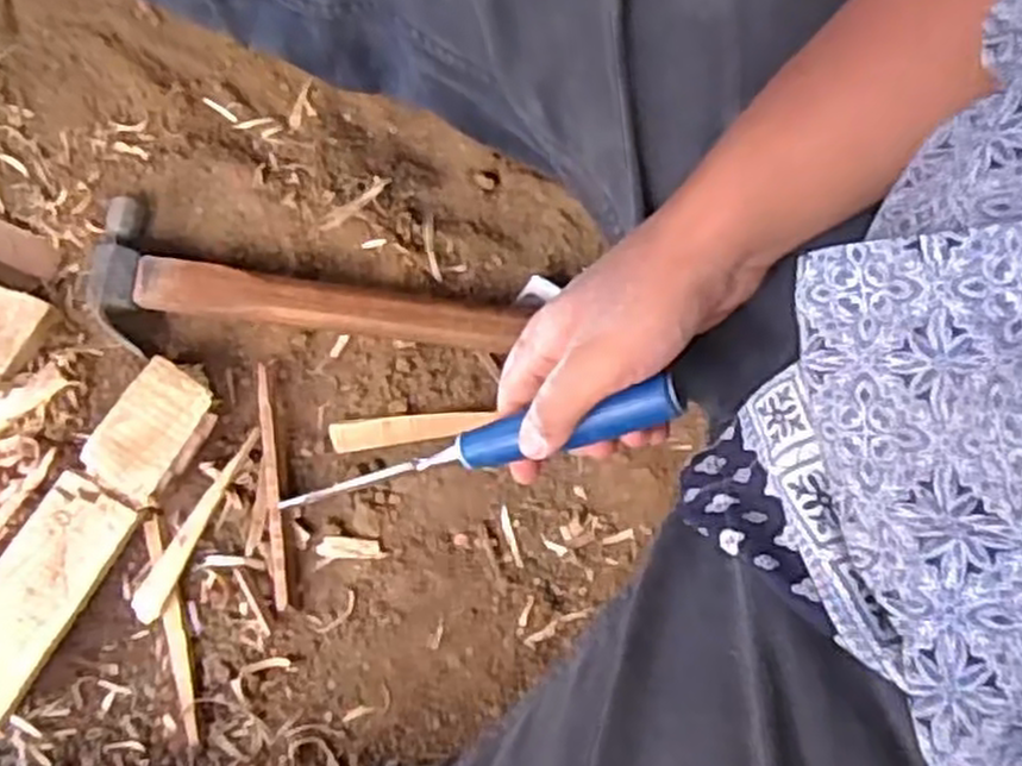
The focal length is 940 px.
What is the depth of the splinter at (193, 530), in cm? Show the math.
Opposite edges: (252, 430), (144, 625)
Actual span ≈ 12.3 cm
Apparent span = √((252 - 144)² + (625 - 430)²) = 223 px
Distance = focal length · actual span / apparent span = 940 · 12.3 / 223 = 51.8 cm
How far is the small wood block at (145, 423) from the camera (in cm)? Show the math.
Opposite edges: (194, 377), (107, 490)
Actual span ≈ 7.9 cm
Apparent span = √((194 - 107)² + (490 - 377)²) = 143 px
Distance = focal length · actual span / apparent span = 940 · 7.9 / 143 = 51.9 cm
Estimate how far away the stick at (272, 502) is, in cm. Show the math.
Opposite edges: (263, 363), (281, 612)
Actual span ≈ 13.9 cm
Apparent span = √((281 - 263)² + (612 - 363)²) = 250 px
Distance = focal length · actual span / apparent span = 940 · 13.9 / 250 = 52.3 cm
